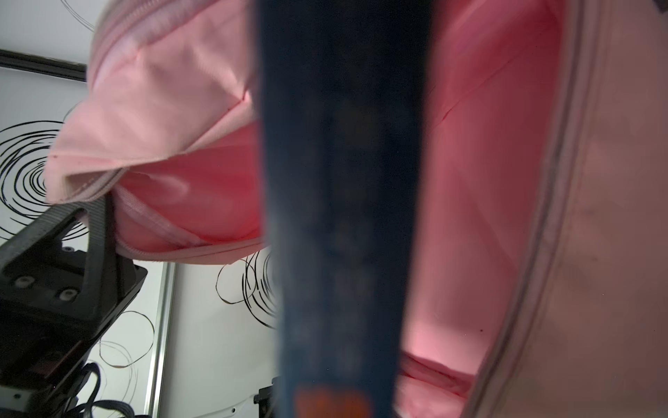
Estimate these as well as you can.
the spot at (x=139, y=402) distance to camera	60 centimetres
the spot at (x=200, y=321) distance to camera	67 centimetres
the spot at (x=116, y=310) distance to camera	17 centimetres
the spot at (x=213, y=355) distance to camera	66 centimetres
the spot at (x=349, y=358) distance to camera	8 centimetres
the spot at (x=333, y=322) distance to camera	8 centimetres
